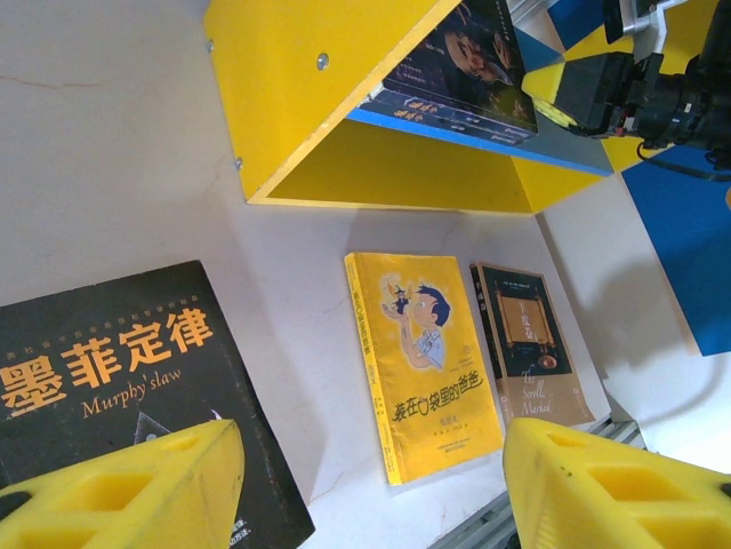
If someone pokes the left side of the dark book at (115, 365) from the camera's perspective, does it slide closer or farther with respect to the yellow book at (427, 378)?
A) closer
B) farther
A)

To focus on the dark book at (115, 365) instead of the yellow book at (427, 378), should a photographer set the lens nearer or farther?
A) farther
B) nearer
B)

In the camera image, if the gripper moves a little to the left, is it moving away from or toward the dark book at (115, 365)?
A) toward
B) away from
A)

If you set aside whichever of the yellow book at (427, 378) and the dark book at (115, 365) is farther from the camera, is the dark book at (115, 365) what remains?
A) no
B) yes
B)

